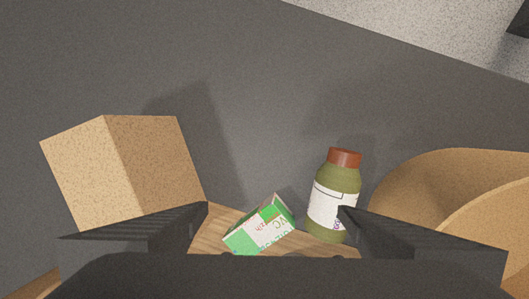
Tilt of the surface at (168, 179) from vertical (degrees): 0
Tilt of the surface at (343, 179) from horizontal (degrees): 26
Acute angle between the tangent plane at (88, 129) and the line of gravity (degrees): 90
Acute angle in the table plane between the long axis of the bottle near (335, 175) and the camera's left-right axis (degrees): 80
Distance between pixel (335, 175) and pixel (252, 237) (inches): 4.4
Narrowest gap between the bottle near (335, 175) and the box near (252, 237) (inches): 0.4
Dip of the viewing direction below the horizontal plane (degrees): 76
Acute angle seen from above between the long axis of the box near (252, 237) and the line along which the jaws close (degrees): 43
